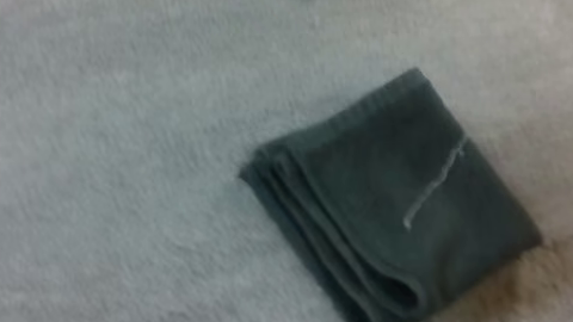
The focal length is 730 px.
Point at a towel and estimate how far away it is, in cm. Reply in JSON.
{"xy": [384, 197], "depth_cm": 41.6}
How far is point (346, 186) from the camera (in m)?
0.417
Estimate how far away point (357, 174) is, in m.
0.422
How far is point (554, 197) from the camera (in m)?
0.459
